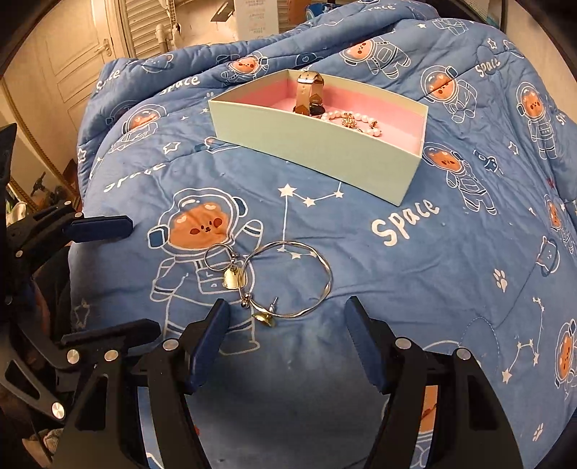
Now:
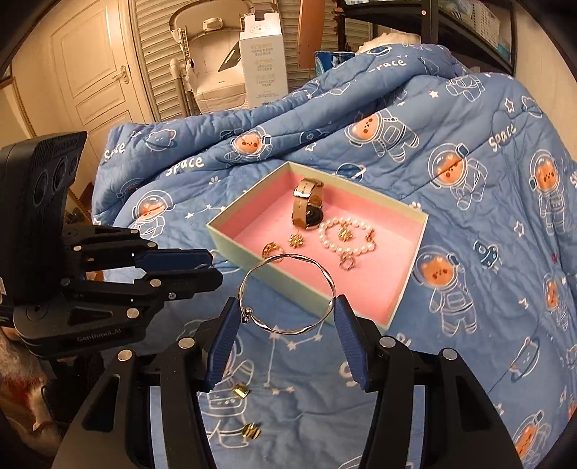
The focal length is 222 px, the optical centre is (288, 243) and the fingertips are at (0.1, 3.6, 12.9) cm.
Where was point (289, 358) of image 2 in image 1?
[308, 216]
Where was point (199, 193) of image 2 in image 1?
[195, 104]
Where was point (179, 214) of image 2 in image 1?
[173, 119]
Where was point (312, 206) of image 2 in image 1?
[313, 104]
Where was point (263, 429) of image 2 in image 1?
[282, 315]
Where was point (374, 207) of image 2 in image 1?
[375, 102]
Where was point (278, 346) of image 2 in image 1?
[293, 204]
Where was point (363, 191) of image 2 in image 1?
[364, 87]
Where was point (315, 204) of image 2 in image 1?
[315, 102]
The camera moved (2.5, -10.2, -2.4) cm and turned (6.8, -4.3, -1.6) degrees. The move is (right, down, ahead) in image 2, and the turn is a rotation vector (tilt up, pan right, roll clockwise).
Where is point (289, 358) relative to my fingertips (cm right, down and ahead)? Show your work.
In image 1: (308, 216)
Lens distortion: too large to triangulate
Depth ≈ 17.7 cm
Right of the camera ≈ 0.1 cm
Down from the camera ≈ 10.2 cm
Offset = (right, down, depth) − fingertips = (0.1, 10.2, 17.7) − (0.1, 3.6, 12.9) = (0.0, 6.6, 4.8) cm
Would the fingertips close on that exact spot? no
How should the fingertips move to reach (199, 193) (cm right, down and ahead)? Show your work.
In image 1: (195, 104)
Lens distortion: too large to triangulate
Depth ≈ 32.1 cm
Right of the camera ≈ -13.8 cm
Down from the camera ≈ -7.7 cm
Offset = (right, down, depth) − fingertips = (-13.8, -7.7, 32.1) − (0.1, 3.6, 12.9) = (-13.9, -11.3, 19.2) cm
Would the fingertips close on that exact spot? no
